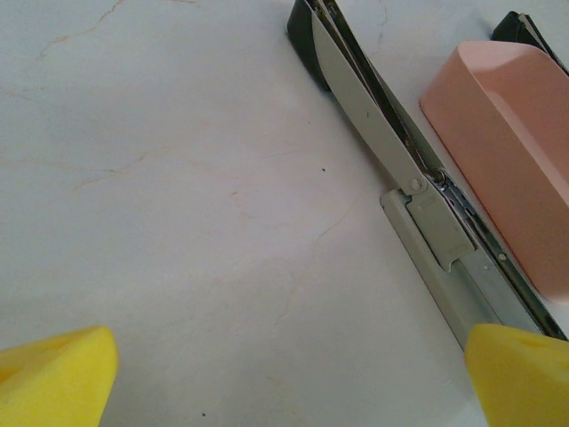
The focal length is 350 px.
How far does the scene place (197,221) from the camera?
14.6 centimetres

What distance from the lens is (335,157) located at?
0.638 feet

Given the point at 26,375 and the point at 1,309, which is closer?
the point at 26,375

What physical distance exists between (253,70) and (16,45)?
111 millimetres

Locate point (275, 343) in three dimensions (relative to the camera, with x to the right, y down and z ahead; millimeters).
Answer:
(-4, 51, 135)

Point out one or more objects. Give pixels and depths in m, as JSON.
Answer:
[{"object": "tray", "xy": [507, 133], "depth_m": 0.199}, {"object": "dark bar", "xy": [524, 27], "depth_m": 0.340}, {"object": "stapler", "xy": [373, 116], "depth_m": 0.188}, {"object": "table", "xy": [178, 178], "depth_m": 0.151}]

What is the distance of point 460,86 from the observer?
217mm

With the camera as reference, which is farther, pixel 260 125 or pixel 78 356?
pixel 260 125

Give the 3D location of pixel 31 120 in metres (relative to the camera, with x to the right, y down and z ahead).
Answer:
(-0.101, -0.037, 0.138)

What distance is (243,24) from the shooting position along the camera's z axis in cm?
21.6

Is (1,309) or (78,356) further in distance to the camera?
(1,309)

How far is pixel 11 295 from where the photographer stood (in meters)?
0.110

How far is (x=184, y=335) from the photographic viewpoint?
124 millimetres

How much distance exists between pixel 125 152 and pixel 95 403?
9.7 centimetres

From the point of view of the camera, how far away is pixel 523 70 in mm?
286

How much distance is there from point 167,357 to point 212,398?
0.021 m

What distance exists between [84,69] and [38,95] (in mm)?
24

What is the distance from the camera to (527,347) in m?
0.075
